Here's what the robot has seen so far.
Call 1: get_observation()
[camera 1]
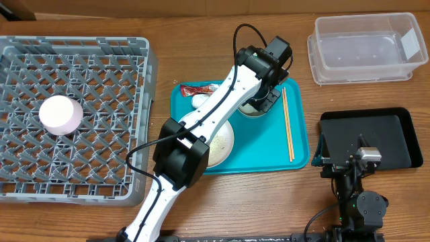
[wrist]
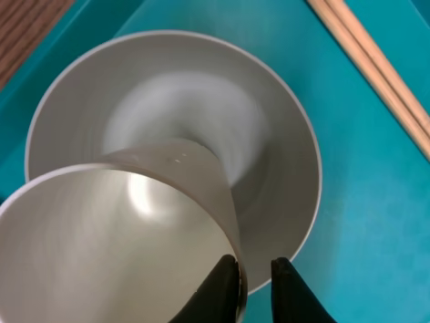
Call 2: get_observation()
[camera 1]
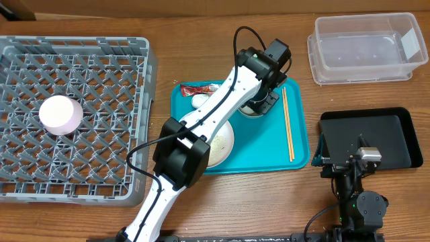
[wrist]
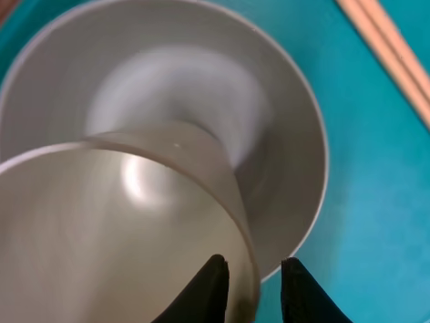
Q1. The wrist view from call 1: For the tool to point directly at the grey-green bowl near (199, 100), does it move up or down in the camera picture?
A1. up

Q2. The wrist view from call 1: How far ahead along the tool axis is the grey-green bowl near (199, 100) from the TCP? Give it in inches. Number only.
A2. 3.1

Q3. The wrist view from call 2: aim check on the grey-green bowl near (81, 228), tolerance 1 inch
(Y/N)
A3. N

